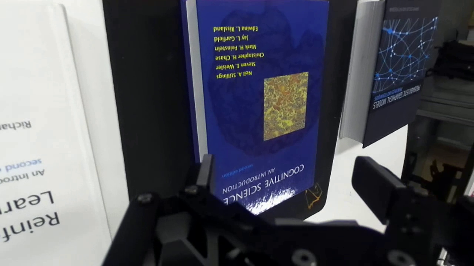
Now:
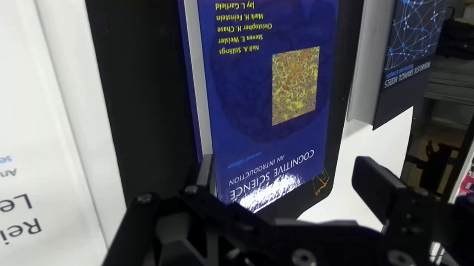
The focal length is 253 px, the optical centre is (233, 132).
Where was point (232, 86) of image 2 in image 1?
[227, 106]
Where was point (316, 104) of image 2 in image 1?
[305, 123]
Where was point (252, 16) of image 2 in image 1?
[246, 47]
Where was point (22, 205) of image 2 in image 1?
[46, 200]
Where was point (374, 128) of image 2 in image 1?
[364, 146]
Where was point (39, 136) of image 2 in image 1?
[64, 144]
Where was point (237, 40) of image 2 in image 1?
[232, 66]
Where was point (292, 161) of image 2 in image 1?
[283, 174]
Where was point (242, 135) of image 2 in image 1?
[236, 148]
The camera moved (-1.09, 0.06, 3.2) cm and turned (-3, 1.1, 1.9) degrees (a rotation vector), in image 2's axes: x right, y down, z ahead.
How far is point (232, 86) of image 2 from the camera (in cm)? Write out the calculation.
Match in image 1: (227, 106)
Lens distortion: small
Corrected for the turn = (227, 106) rotated by (3, -1.1, -1.9) degrees = (221, 93)
Parallax in x = 221 − 232 = -11 px
Pixels from centre = 221 − 233 = -12 px
Depth = (focal length × move right − pixels from centre × move ahead) ÷ parallax = (253 × (-1.09) − (-12) × 3.2) ÷ (-11) = (-275.77 − (-38.4)) ÷ (-11) = -237.37 ÷ (-11) = 21.6 cm
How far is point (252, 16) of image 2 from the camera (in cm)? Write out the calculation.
Match in image 1: (246, 47)
Lens distortion: small
Corrected for the turn = (246, 47) rotated by (3, -1.1, -1.9) degrees = (238, 32)
Parallax in y = 32 − 16 = 16 px
Pixels from centre = 32 − 132 = -100 px
Depth = (focal length × move down − pixels from centre × move ahead) ÷ parallax = (253 × 0.06 − (-100) × 3.2) ÷ 16 = (15.18 − (-320)) ÷ 16 = 335.18 ÷ 16 = 20.9 cm
